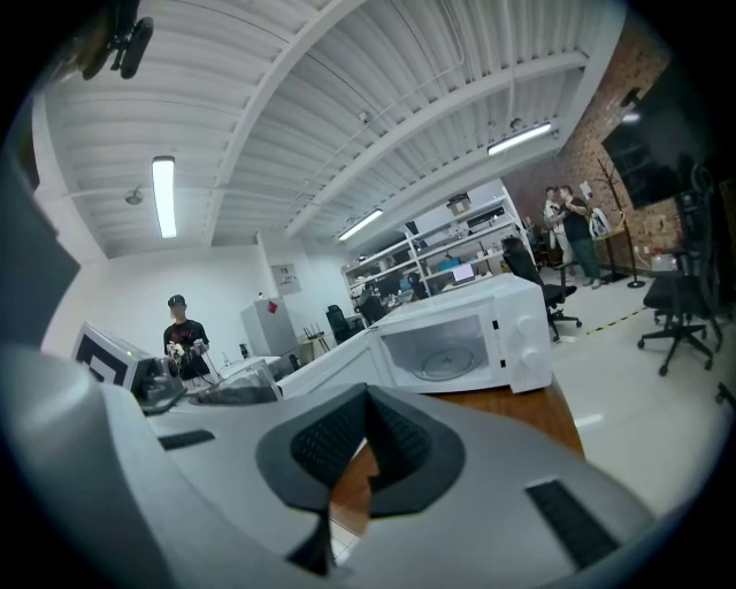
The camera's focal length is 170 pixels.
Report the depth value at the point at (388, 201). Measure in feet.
~11.3 ft
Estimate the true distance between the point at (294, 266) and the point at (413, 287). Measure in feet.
~7.4 ft
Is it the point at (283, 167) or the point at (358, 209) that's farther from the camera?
the point at (358, 209)
